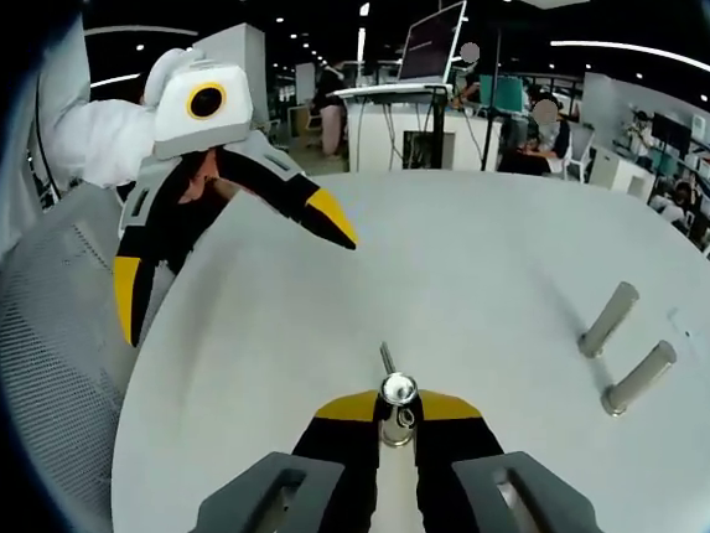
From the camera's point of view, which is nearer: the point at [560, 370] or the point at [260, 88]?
The point at [560, 370].
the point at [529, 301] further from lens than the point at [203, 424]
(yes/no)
Yes.
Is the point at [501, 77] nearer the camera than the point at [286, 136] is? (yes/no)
Yes.
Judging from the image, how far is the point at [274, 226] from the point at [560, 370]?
0.340 meters.
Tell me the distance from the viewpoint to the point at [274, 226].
0.330 meters.
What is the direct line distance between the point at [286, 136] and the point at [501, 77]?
4.059 meters.
